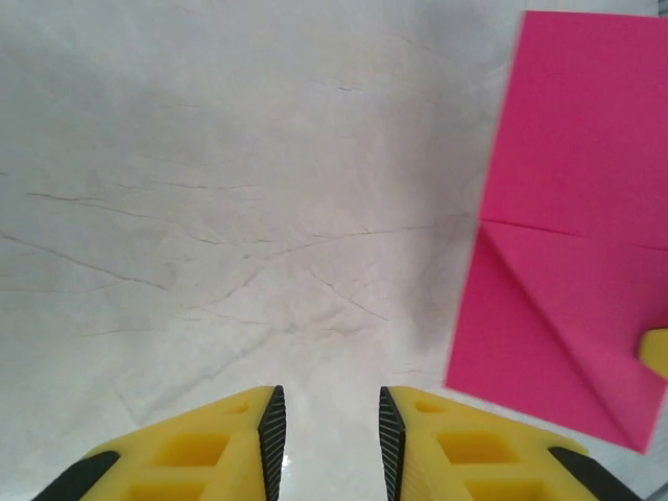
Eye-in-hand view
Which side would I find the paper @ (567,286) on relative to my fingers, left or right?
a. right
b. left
a

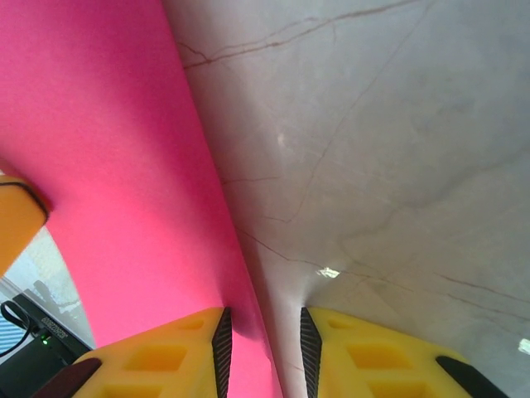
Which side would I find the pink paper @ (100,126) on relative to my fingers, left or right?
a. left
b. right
a

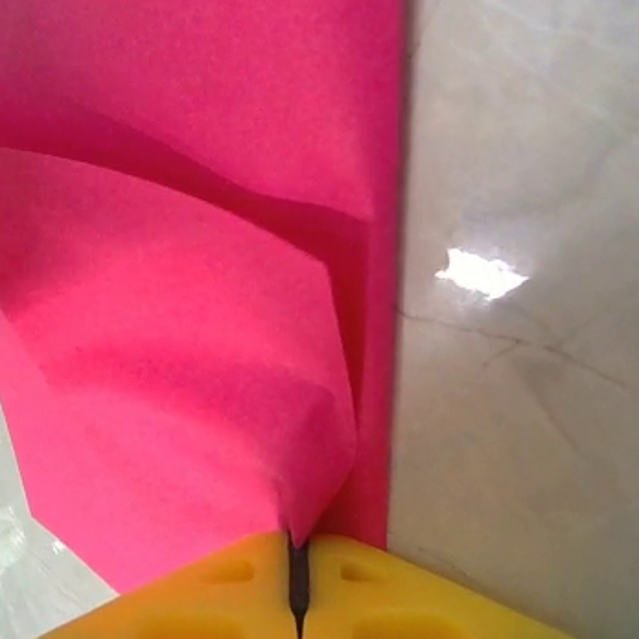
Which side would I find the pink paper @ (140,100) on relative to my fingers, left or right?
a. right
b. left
b

